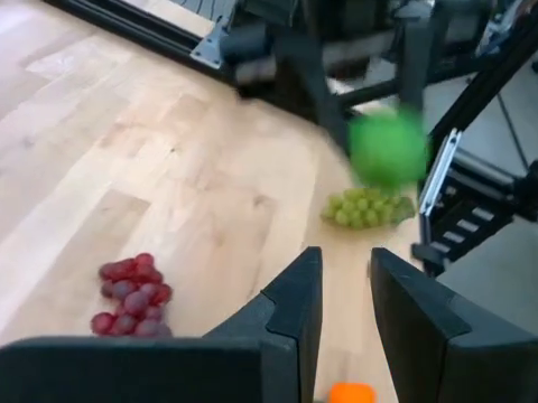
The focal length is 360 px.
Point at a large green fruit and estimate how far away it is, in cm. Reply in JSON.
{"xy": [388, 138], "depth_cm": 20.1}
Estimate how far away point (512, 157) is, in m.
2.946
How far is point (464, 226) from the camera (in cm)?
75.5
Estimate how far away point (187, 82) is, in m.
0.576
